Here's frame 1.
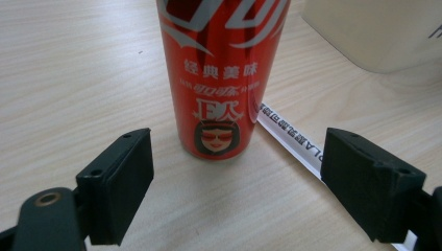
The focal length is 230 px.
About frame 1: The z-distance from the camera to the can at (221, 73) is 97 millimetres.
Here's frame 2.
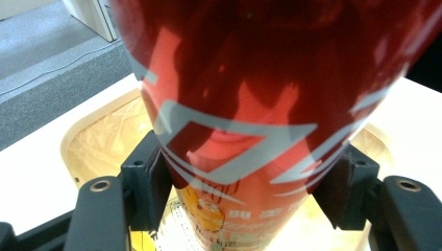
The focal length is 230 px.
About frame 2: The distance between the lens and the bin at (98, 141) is 144 millimetres.
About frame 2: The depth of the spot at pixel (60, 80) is 1311 millimetres.
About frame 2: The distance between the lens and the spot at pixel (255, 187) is 61 millimetres.
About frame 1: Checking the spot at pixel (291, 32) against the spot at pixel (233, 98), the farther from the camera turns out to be the spot at pixel (291, 32).
